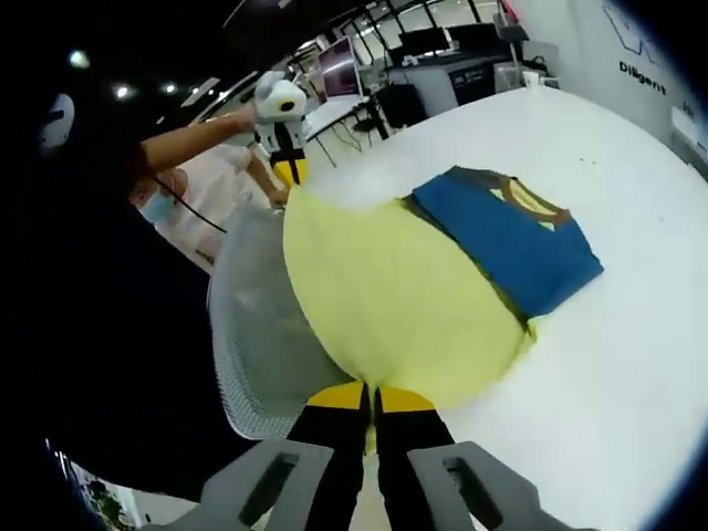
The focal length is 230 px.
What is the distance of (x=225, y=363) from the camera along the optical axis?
0.621ft

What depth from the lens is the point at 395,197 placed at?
17.44 inches

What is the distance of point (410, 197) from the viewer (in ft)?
1.380

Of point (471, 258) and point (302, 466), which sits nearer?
point (302, 466)

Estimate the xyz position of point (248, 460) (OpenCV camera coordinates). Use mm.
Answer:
(-34, 53, 45)

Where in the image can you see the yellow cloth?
[387, 288]

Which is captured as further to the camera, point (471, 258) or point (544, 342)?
point (471, 258)

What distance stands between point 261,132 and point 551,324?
0.485 metres

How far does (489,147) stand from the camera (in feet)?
1.389

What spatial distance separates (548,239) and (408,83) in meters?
2.594

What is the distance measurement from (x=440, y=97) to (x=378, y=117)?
1.577 meters

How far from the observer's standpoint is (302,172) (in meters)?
0.327

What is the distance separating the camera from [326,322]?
149mm

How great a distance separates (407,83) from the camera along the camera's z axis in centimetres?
187.7

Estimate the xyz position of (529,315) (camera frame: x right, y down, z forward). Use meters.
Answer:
(0.185, 0.045, 0.219)

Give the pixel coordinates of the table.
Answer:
(620, 365)

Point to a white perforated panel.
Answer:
[249, 332]

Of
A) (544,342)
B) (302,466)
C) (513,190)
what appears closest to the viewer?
(302,466)

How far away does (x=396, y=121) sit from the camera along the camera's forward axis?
2.356 meters

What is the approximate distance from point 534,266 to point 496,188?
172 millimetres
